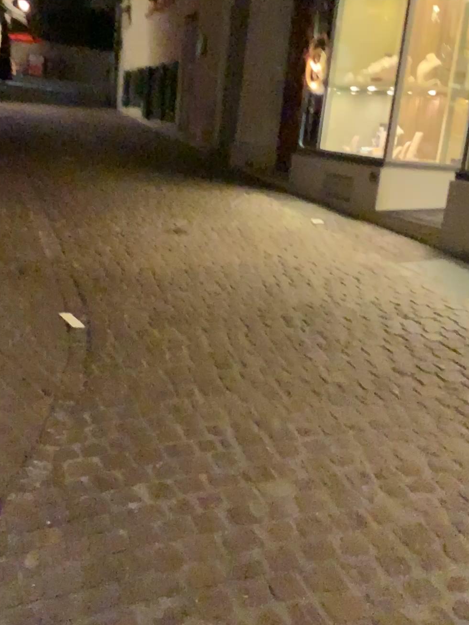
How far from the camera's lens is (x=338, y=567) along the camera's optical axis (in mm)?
2055

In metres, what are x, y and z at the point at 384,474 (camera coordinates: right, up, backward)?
(0.49, -0.52, -2.52)

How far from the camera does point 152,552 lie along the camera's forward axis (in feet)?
6.86

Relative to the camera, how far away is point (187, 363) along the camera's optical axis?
332cm

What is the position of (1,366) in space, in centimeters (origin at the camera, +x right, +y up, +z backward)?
(-96, -23, -312)

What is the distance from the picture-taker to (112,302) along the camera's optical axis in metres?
3.99

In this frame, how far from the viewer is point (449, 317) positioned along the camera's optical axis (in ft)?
13.4

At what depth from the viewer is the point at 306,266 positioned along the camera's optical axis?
4915mm

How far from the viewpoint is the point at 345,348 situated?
11.7ft

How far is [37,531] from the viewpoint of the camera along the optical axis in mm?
2171

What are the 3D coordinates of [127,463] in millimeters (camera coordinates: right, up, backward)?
(-359, -504, -2541)

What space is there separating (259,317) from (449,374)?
102 centimetres

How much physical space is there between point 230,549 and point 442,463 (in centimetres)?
86

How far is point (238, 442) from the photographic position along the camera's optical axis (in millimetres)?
2697
